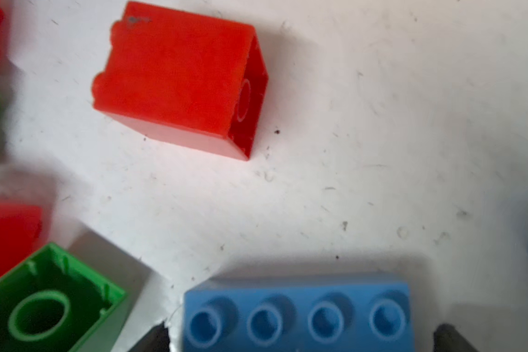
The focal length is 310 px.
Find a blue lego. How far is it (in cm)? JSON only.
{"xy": [299, 348], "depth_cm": 8.6}
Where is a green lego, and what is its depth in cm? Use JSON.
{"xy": [32, 335], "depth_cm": 9.1}
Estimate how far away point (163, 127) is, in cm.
8.9
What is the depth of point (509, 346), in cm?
10.1
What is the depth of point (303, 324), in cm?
8.7
